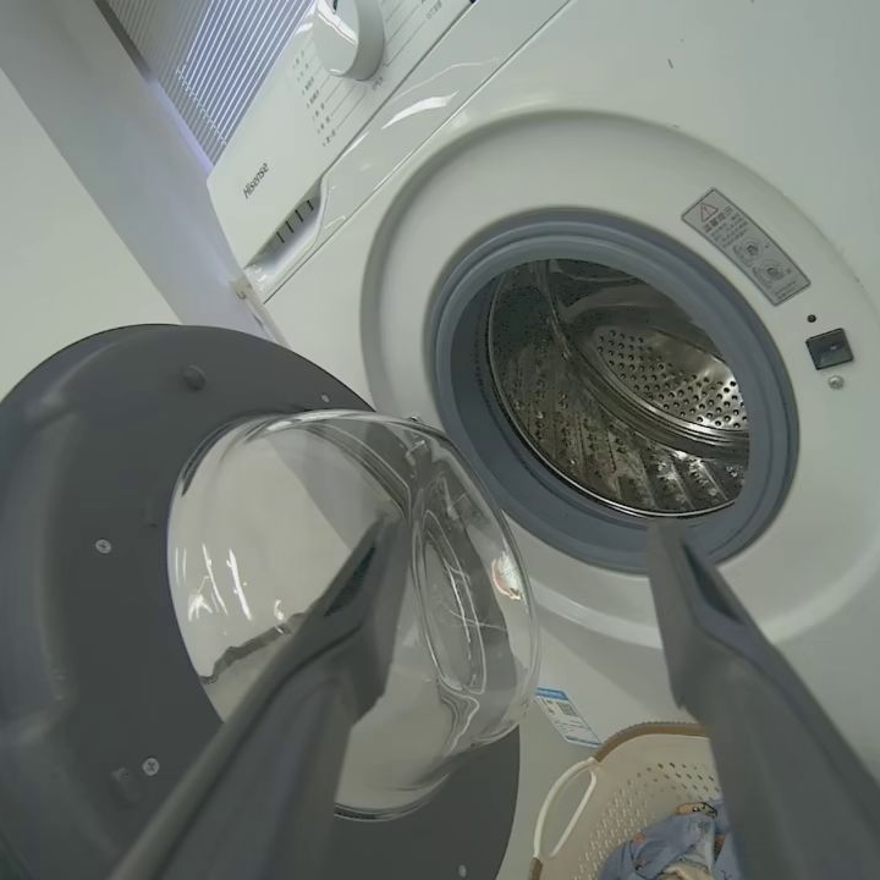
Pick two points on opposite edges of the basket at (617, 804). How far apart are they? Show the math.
True span: about 8.5 cm
Edge pixels: (587, 758), (635, 832)
Apparent span = sqrt((635 - 587)^2 + (832 - 758)^2) = 88 px
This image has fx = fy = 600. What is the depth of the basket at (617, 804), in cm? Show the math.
Depth = focal length * true span / apparent span = 600 * 8.5 / 88 = 58.0 cm
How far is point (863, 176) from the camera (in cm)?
27.2
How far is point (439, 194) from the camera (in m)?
0.428
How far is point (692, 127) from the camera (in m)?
0.301
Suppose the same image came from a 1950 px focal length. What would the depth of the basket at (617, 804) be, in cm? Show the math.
Depth = focal length * true span / apparent span = 1950 * 8.5 / 88 = 188.4 cm
